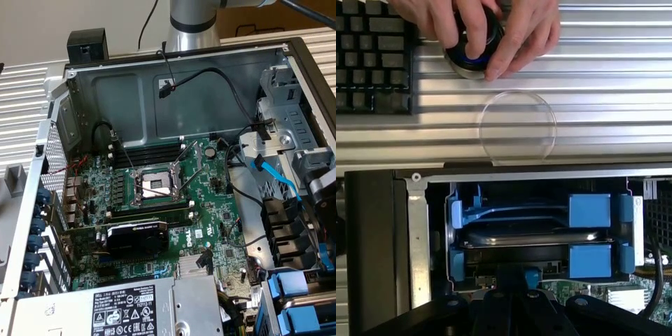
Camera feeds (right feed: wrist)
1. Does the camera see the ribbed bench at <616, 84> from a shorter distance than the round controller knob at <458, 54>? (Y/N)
N
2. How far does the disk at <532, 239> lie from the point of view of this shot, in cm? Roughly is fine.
18
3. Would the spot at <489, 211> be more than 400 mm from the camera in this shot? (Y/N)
N
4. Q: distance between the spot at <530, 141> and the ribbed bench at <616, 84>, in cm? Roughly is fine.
13
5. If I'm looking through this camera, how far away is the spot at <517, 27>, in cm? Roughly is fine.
27
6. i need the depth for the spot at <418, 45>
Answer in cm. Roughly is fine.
32
